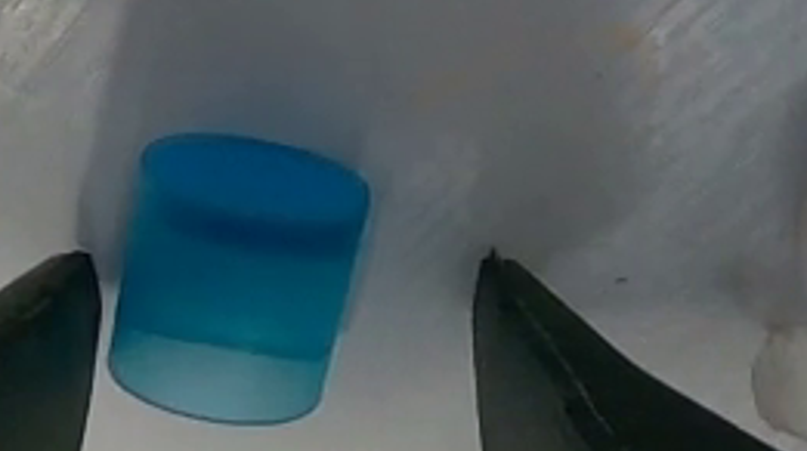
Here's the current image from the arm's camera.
**Question:** For the bright blue cap seen at (248,223), is its width over 1.6 in? (Y/N)
**Answer:** N

